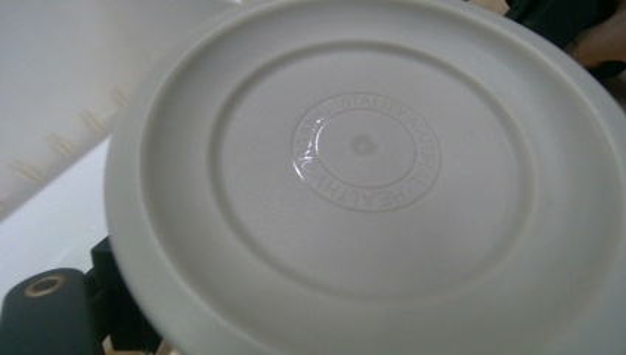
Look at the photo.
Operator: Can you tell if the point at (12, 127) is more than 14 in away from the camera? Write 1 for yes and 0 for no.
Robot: 0
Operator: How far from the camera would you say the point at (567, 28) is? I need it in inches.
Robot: Approximately 6.8 in.
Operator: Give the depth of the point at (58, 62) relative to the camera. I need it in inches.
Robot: Approximately 7.6 in.
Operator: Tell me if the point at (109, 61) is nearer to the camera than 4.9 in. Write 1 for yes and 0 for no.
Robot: 0
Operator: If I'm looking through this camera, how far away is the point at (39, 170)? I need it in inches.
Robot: Approximately 8.0 in.
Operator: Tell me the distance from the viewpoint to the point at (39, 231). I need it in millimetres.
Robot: Approximately 189 mm.
